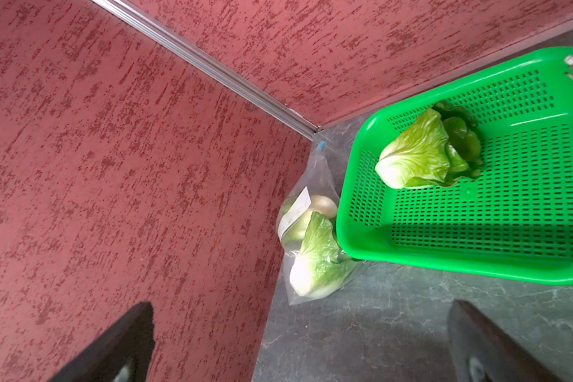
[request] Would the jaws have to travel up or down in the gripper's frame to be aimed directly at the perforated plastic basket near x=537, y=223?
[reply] Down
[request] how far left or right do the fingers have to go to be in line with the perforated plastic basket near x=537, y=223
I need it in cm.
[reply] Right by 30.9 centimetres
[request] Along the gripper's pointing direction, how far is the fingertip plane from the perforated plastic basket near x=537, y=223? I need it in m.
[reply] 0.250 metres
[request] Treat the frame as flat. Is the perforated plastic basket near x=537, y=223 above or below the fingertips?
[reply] Above
